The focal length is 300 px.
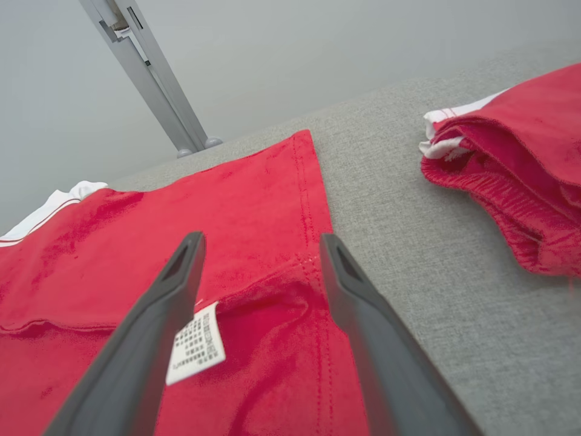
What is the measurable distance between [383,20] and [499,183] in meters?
0.499

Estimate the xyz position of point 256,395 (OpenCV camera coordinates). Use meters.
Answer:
(-0.016, 0.081, 0.135)

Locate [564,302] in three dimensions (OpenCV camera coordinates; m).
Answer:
(0.116, 0.036, 0.137)

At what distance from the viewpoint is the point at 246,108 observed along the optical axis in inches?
23.58

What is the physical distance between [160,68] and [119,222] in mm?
400

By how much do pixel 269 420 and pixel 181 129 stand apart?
0.597 metres

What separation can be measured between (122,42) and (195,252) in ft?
1.870

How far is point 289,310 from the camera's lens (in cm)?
15.8

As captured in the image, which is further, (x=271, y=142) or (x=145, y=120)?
(x=145, y=120)

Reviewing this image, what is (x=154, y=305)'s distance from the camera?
0.072 meters

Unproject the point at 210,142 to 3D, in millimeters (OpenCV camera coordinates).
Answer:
(-173, -165, 636)

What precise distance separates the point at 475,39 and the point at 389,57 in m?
0.156

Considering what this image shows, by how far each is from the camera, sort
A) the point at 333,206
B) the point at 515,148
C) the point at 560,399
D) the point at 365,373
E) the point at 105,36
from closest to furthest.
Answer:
1. the point at 365,373
2. the point at 560,399
3. the point at 515,148
4. the point at 333,206
5. the point at 105,36

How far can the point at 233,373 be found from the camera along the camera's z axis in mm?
143

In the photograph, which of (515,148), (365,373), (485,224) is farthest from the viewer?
(485,224)

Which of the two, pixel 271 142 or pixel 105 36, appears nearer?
pixel 271 142

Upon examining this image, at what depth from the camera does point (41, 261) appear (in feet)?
0.752

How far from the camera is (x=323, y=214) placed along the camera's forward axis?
0.651 feet

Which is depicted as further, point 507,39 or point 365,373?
point 507,39

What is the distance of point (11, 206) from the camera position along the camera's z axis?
66.6 cm

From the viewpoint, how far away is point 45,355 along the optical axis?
0.178 meters

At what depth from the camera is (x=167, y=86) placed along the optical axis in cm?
54.7

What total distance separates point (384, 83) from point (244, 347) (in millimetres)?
593
